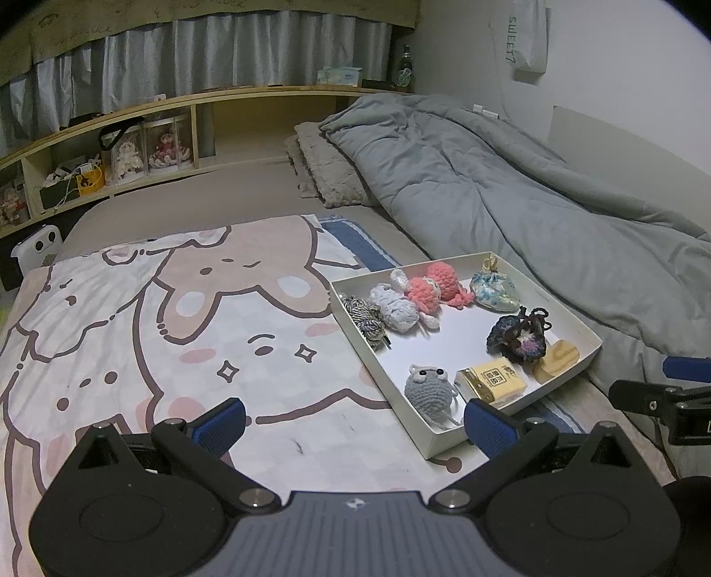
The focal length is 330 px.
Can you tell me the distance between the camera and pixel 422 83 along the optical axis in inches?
49.17

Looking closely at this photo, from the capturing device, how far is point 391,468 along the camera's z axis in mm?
299

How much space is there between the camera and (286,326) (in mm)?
458

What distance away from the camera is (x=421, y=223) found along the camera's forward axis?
2.243 ft

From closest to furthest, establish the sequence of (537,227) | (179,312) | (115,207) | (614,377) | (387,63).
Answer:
1. (614,377)
2. (179,312)
3. (537,227)
4. (115,207)
5. (387,63)

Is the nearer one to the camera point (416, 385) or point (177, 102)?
point (416, 385)

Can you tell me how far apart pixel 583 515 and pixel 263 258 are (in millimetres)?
603

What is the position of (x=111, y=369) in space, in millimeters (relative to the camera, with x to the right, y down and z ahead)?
(-323, 61, 352)

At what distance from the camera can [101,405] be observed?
1.004 ft

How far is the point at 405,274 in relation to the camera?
0.508 m

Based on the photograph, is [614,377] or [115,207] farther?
[115,207]

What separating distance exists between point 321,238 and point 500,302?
0.361 m

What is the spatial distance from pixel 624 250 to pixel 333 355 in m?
0.545

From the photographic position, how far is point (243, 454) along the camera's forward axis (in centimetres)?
29.8

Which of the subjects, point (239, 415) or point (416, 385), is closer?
point (239, 415)

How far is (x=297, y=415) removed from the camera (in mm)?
344

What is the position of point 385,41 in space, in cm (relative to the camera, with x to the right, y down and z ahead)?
(14.8, -137.3, 117.2)

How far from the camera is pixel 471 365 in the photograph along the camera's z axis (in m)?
0.410

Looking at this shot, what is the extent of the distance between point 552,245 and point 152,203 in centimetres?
103.2

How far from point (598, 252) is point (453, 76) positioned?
114.9cm

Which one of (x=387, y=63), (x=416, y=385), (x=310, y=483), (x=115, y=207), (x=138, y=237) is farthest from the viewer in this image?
(x=387, y=63)

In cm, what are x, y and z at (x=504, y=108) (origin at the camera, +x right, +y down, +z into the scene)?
(55.8, -80.1, 94.8)

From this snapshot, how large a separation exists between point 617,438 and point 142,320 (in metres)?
0.539
